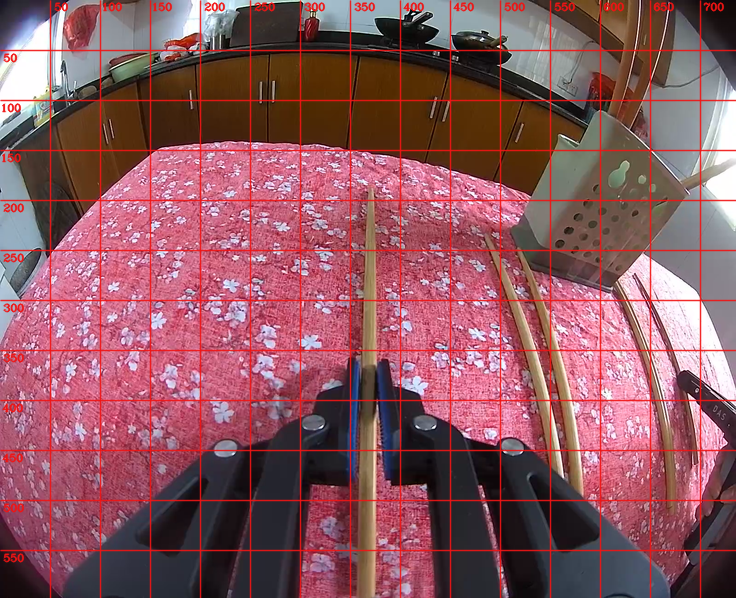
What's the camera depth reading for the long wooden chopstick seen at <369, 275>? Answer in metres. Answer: 0.168
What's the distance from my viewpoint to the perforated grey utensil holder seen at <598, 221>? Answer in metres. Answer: 0.160
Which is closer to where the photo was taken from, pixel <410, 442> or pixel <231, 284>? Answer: pixel <410, 442>
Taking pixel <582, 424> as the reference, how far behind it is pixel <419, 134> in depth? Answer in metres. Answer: 0.996
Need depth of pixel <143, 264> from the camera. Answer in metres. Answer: 0.151
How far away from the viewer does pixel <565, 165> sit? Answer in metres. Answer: 0.155
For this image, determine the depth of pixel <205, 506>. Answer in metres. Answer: 0.039
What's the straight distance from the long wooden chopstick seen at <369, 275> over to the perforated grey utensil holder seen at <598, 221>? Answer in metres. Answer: 0.186
